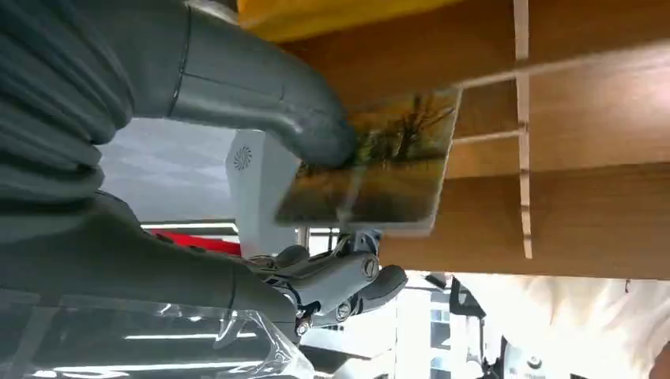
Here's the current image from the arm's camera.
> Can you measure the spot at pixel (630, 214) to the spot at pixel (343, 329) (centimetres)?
Around 609.0 cm
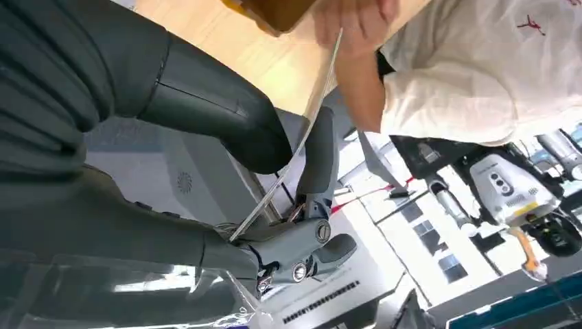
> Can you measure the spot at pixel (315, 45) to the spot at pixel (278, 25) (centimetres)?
Around 29.7 cm
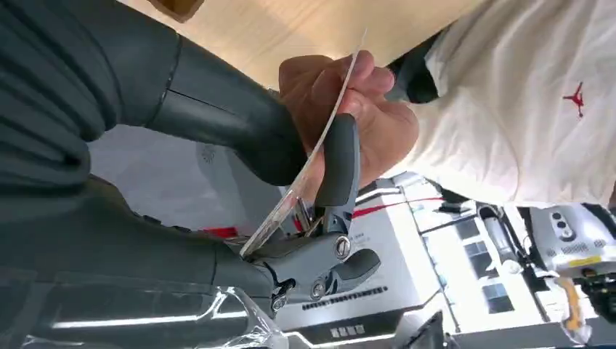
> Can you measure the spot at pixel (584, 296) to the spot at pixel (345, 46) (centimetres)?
Around 172.2 cm
